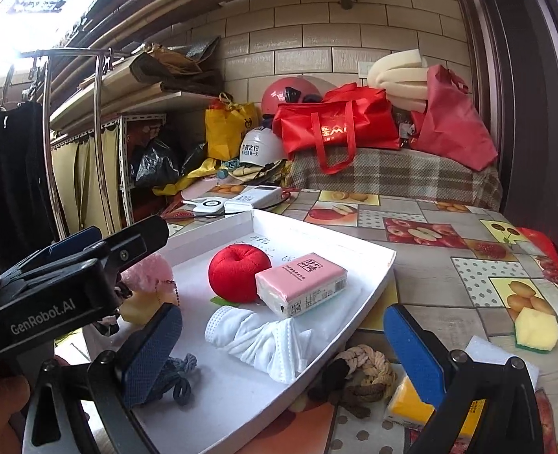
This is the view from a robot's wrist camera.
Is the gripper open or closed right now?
Open
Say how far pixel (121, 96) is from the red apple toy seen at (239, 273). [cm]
~94.5 cm
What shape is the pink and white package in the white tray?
Rectangular, like a small box
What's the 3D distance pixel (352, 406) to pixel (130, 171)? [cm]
~116.4 cm
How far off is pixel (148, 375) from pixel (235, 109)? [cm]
~105.4 cm
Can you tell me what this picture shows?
A gripper reaches over a patterned tabletop toward a white tray holding several small items, with bags and helmets in the background against a tiled wall.
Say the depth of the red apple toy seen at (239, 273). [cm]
~23.2 cm
